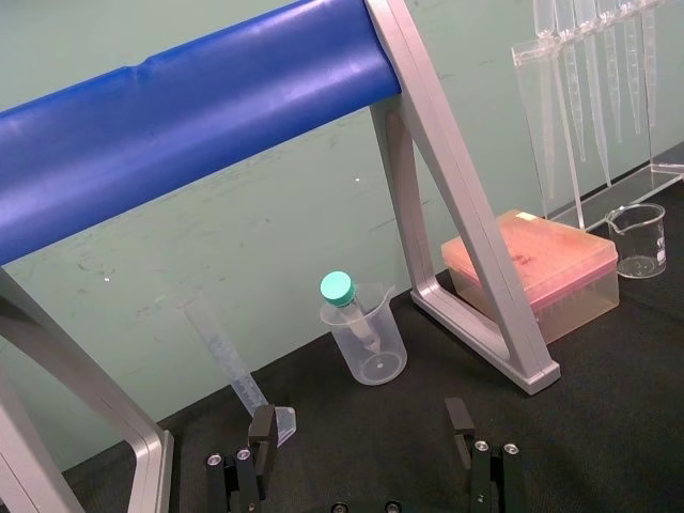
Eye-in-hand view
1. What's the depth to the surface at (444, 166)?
24.7 centimeters
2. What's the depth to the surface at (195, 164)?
24.4 centimeters
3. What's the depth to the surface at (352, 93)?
24.9 centimeters
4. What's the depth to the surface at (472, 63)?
66.9 centimeters
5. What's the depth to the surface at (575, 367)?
27.6 centimeters
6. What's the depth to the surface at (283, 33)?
24.3 centimeters
